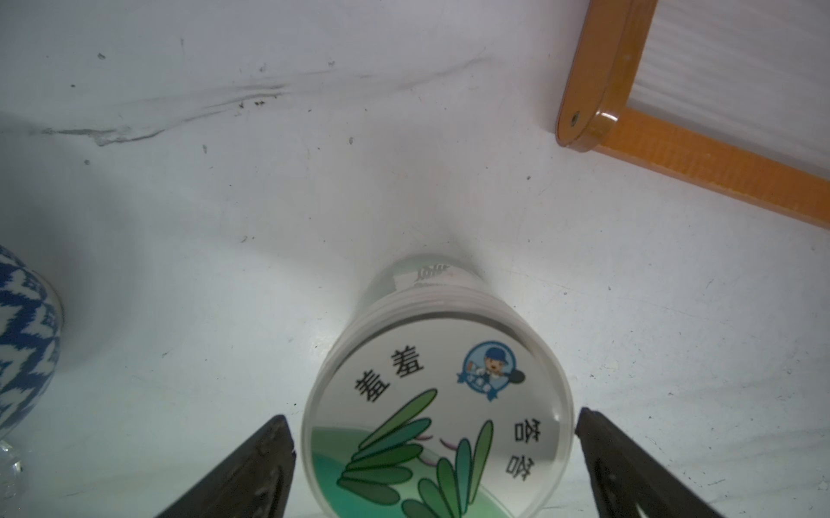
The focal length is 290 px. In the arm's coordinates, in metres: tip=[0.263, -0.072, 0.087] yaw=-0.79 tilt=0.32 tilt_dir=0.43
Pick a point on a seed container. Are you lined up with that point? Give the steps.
Seed container: pixel (438, 399)
Where the gripper would land: (430, 424)
Error right in the picture ~ 0.001 m
Error up in the picture ~ 0.015 m
Picture right, in the arm's axes = (cos(yaw), sin(yaw)) = (cos(-0.79), sin(-0.79)) = (0.704, -0.710)
Picture up, in the arm's axes = (-sin(yaw), cos(yaw)) = (0.710, 0.704)
Move = error right * picture right + error up * picture up = 0.001 * (0.704, -0.710) + 0.015 * (0.710, 0.704) = (0.011, 0.010) m
New position = tip + move = (0.263, -0.072) + (0.011, 0.010) = (0.274, -0.062) m
Length of the move = sqrt(0.011**2 + 0.010**2) = 0.015 m
Lined up (within 0.02 m)? 0.015 < 0.02, so yes
